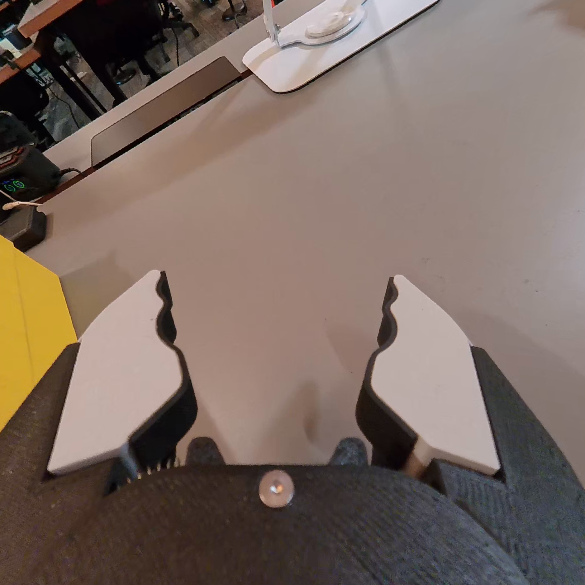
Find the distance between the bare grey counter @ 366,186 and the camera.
0.238 meters
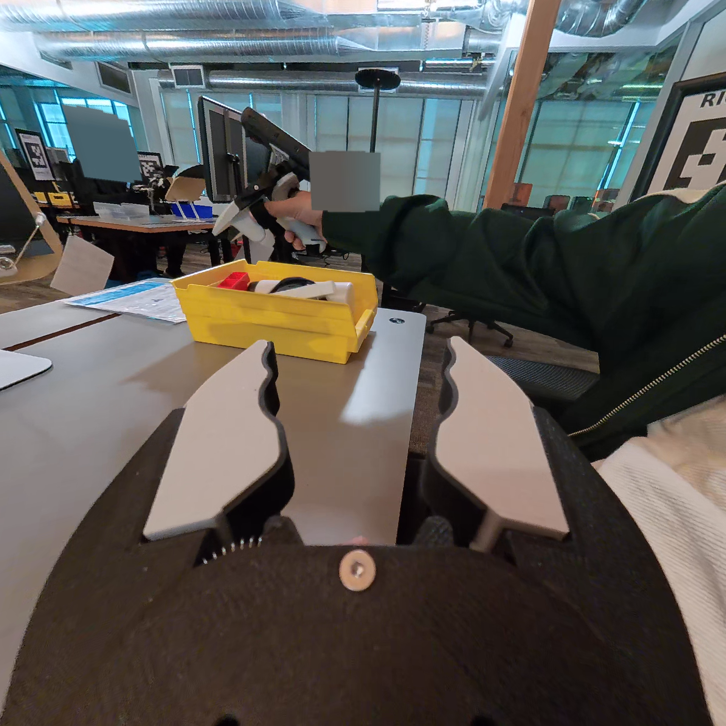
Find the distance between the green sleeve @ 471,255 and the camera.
0.392 meters
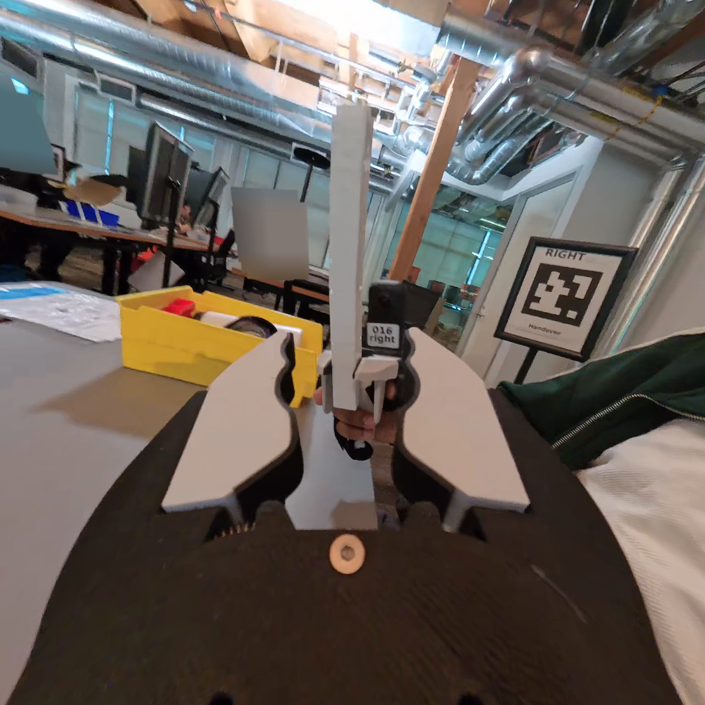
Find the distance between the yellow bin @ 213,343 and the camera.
0.420 meters
